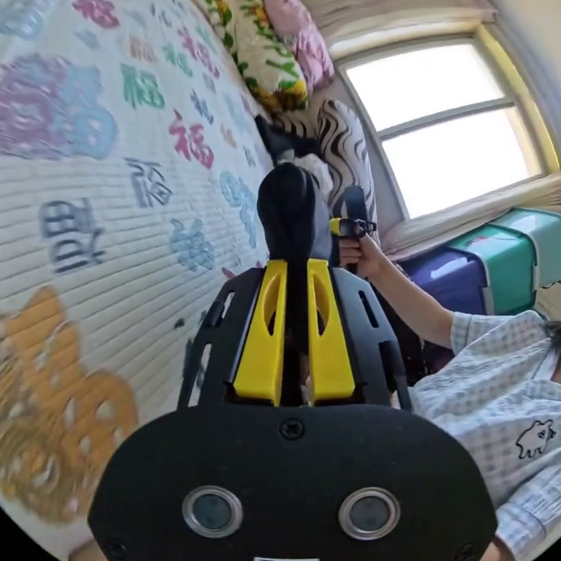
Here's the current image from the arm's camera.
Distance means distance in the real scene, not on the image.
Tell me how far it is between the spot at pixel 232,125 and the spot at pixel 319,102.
1.160 m
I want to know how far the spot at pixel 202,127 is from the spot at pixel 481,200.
2.055 m
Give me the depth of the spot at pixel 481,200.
1.271 m
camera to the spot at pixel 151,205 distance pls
0.304 m
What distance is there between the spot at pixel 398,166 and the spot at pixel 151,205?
2.061 m
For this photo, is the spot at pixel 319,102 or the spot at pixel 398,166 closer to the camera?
the spot at pixel 319,102
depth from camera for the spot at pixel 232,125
0.640 m
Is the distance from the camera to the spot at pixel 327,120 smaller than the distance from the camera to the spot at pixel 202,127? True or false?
false
